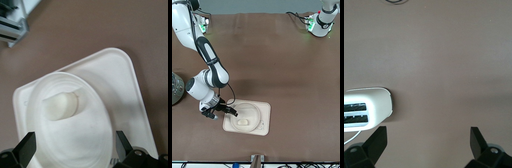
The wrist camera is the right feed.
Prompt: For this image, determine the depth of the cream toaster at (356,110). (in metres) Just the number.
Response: 0.51

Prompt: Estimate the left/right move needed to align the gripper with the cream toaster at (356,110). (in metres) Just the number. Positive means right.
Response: -0.28

